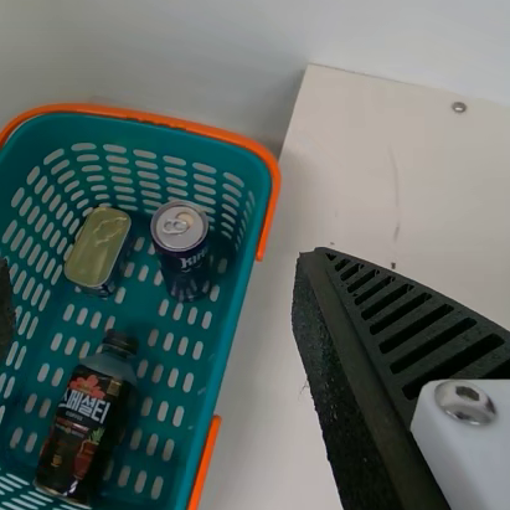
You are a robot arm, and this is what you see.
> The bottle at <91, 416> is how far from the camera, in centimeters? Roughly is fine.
about 47 centimeters
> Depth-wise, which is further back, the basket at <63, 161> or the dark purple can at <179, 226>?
the basket
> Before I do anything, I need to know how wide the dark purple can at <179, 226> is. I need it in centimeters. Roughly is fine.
about 5 centimeters
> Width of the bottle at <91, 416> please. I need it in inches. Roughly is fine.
about 3 inches
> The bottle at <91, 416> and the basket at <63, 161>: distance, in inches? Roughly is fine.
about 10 inches
